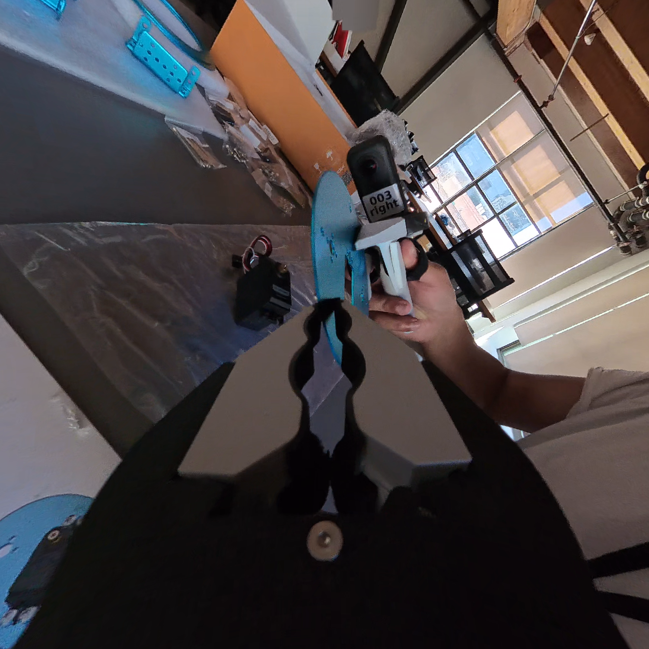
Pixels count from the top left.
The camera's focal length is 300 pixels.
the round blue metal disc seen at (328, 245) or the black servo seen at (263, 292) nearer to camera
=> Going with the round blue metal disc.
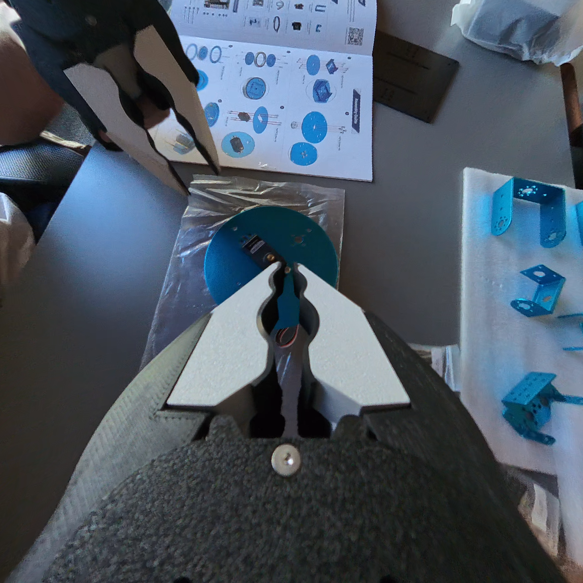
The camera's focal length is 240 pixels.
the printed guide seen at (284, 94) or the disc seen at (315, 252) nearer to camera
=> Going with the disc.
